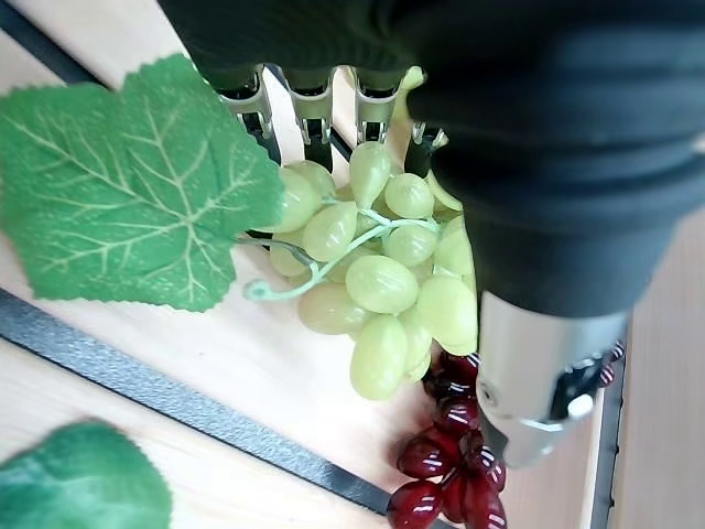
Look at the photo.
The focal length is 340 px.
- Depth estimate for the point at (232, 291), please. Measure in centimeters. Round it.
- About 15 centimeters.
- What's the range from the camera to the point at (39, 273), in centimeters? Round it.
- 11 centimeters, roughly.
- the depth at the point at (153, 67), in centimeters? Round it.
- 10 centimeters, roughly.
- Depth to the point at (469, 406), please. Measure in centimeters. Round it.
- Approximately 21 centimeters.
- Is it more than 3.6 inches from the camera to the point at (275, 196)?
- yes
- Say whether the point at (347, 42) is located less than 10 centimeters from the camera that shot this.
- yes
